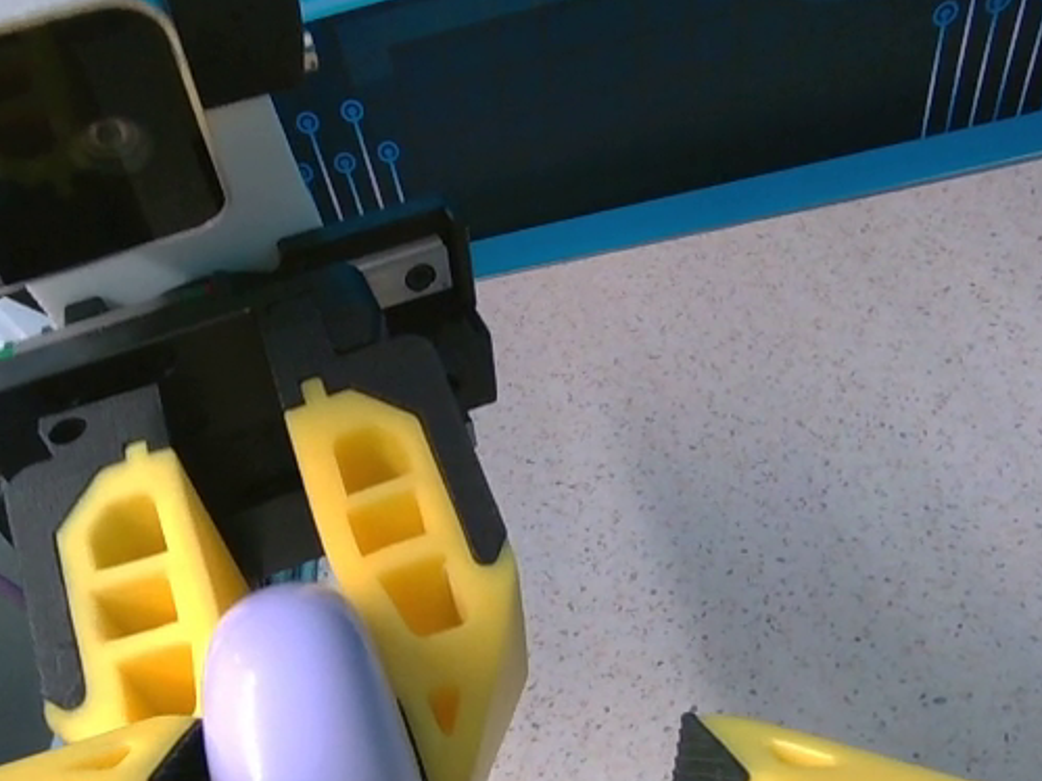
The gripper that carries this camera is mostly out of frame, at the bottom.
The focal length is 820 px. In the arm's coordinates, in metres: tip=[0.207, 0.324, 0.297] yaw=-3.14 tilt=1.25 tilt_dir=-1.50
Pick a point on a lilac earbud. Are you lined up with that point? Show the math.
Lilac earbud: at (312, 759)
Spot straight below the gripper: (445, 756)
Offset right in the image ≈ -0.009 m
Offset up in the image ≈ -0.007 m
Image right, in the arm's axes = (cos(yaw), sin(yaw)) = (cos(-3.14), sin(-3.14)) = (-1.000, -0.002)
Image up, in the arm's axes = (-sin(yaw), cos(yaw)) = (0.002, -1.000)
Move = offset right · image right + offset up · image up = -0.009 · (-1.000, -0.002) + (-0.007) · (0.002, -1.000) = (0.009, 0.007) m
Goal = tip + move = (0.207, 0.324) + (0.009, 0.007) = (0.216, 0.331) m
Length of the move = √(0.009² + 0.007²) = 0.011 m
Lined up (within 0.02 m)? 0.011 < 0.02, so yes
